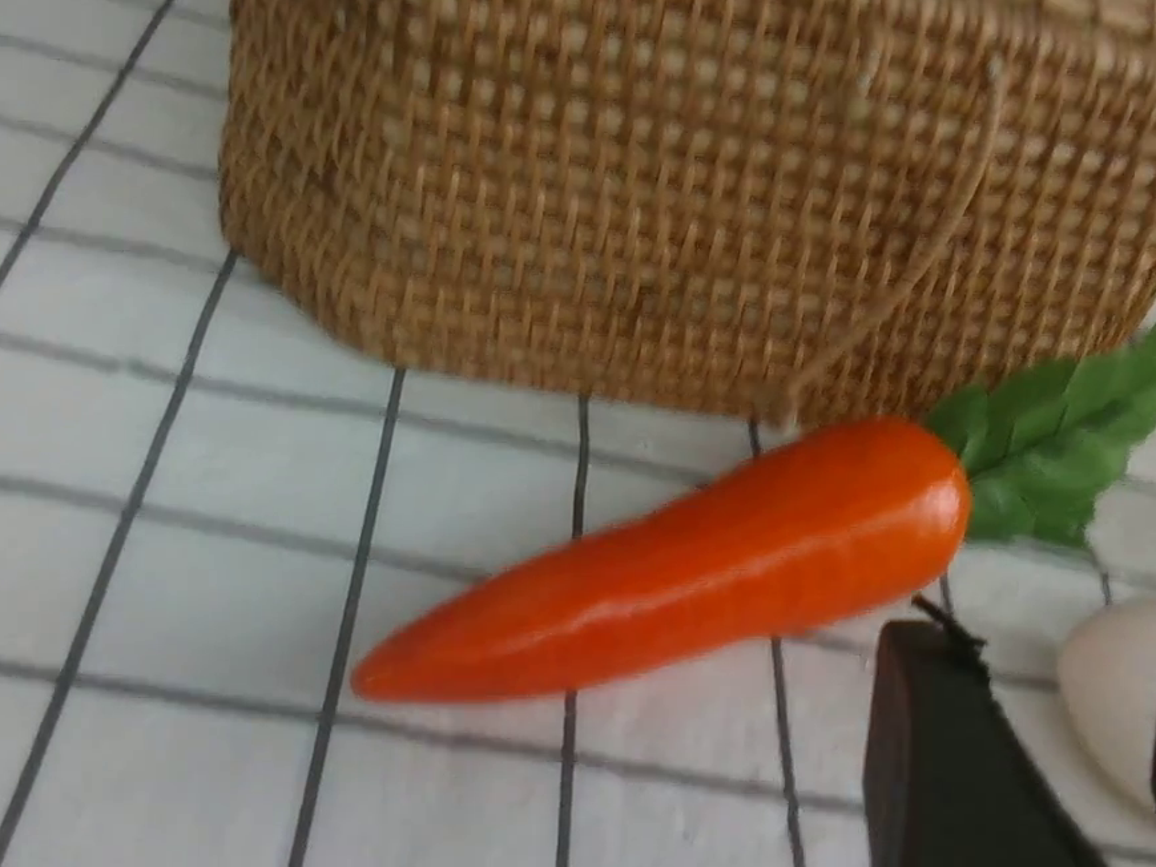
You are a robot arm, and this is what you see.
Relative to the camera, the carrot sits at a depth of 25 centimetres.
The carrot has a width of 3 centimetres.
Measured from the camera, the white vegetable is 27 centimetres away.
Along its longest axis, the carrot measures 14 centimetres.
